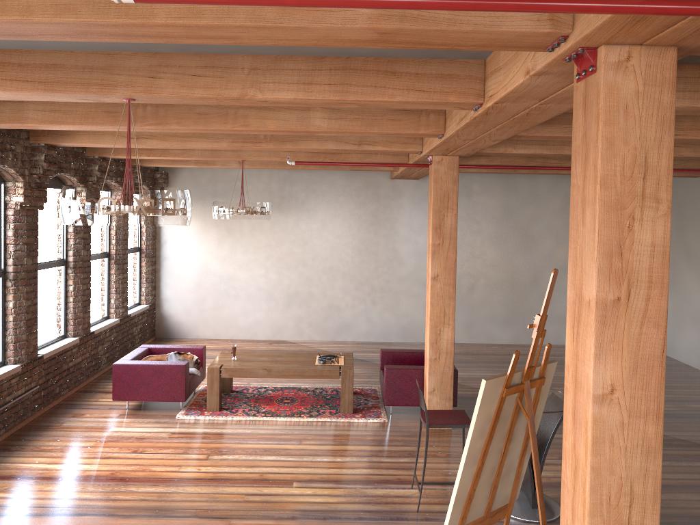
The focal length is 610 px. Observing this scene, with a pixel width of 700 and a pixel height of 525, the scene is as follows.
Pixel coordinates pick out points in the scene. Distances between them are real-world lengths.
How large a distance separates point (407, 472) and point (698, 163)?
5.86 meters

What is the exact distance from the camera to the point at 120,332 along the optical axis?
965cm

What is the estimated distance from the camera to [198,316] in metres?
11.4

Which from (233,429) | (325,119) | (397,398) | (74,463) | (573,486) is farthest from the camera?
(397,398)

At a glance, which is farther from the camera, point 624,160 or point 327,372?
point 327,372

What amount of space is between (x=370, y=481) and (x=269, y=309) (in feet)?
20.6

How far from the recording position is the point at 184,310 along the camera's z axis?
37.5 feet

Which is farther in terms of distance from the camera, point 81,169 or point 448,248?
point 81,169

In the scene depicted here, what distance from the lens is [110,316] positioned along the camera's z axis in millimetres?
9556

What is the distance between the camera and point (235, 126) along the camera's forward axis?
17.2 ft

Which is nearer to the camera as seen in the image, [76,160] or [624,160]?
[624,160]

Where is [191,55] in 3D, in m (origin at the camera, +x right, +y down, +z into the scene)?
(-0.99, -1.11, 3.76)

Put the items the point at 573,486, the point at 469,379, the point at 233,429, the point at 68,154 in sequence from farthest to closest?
the point at 469,379 > the point at 68,154 > the point at 233,429 > the point at 573,486

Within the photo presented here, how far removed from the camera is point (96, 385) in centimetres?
827

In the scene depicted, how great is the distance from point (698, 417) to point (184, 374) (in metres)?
6.28

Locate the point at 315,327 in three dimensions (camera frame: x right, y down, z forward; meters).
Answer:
(-0.65, 1.76, 11.48)

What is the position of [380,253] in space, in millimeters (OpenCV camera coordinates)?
(575, 354, 11441)

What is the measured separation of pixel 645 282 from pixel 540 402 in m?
1.50

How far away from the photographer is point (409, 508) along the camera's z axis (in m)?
4.98

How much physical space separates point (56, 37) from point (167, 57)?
1268mm

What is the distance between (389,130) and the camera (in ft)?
17.2

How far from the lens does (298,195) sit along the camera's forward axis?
11.4 meters

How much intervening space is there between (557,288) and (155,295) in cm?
761
